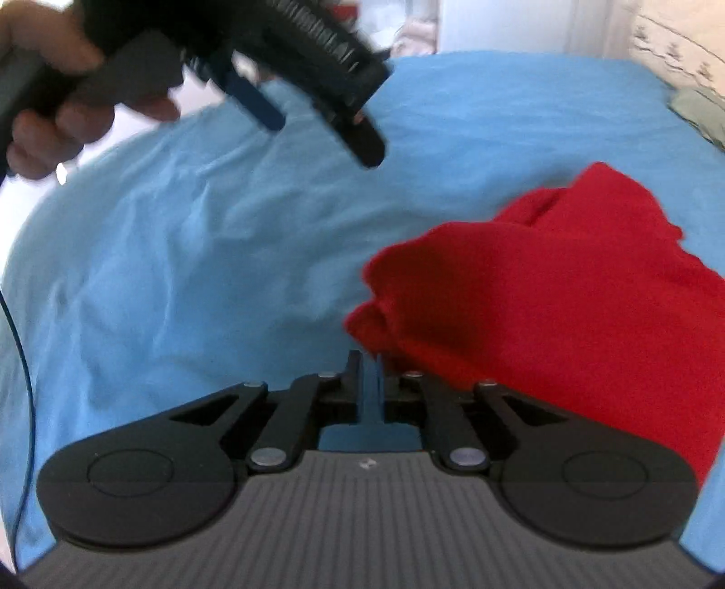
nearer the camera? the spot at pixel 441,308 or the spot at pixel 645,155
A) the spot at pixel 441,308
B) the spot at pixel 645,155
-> A) the spot at pixel 441,308
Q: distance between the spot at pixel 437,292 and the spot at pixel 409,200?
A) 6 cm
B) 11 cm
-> B) 11 cm
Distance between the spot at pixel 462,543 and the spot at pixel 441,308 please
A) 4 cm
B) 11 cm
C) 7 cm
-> B) 11 cm
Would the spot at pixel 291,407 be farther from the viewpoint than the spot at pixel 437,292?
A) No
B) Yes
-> A) No
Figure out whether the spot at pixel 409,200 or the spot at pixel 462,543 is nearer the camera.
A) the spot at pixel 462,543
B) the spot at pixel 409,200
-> A) the spot at pixel 462,543
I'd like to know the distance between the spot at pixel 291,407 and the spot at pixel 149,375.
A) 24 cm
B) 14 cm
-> B) 14 cm
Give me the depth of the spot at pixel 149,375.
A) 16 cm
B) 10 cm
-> A) 16 cm
